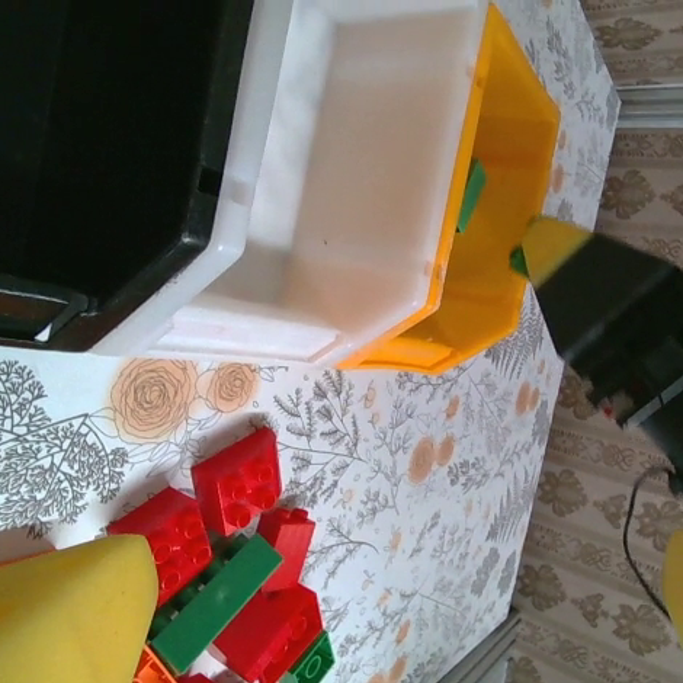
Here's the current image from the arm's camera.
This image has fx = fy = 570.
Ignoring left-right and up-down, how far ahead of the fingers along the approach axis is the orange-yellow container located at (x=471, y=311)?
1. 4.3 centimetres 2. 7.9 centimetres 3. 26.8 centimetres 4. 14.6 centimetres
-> 3. 26.8 centimetres
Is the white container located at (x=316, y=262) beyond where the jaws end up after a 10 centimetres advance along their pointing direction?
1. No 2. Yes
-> 2. Yes
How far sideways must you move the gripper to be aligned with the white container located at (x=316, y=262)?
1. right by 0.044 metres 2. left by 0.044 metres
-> 2. left by 0.044 metres
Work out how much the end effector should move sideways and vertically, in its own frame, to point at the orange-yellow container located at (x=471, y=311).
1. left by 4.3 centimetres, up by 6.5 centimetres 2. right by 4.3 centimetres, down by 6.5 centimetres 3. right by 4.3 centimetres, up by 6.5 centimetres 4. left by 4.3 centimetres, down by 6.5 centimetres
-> 2. right by 4.3 centimetres, down by 6.5 centimetres
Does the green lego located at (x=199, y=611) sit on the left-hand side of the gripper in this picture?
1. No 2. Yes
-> 2. Yes
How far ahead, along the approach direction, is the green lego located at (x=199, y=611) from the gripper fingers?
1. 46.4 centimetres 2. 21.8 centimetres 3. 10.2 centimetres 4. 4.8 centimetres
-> 3. 10.2 centimetres
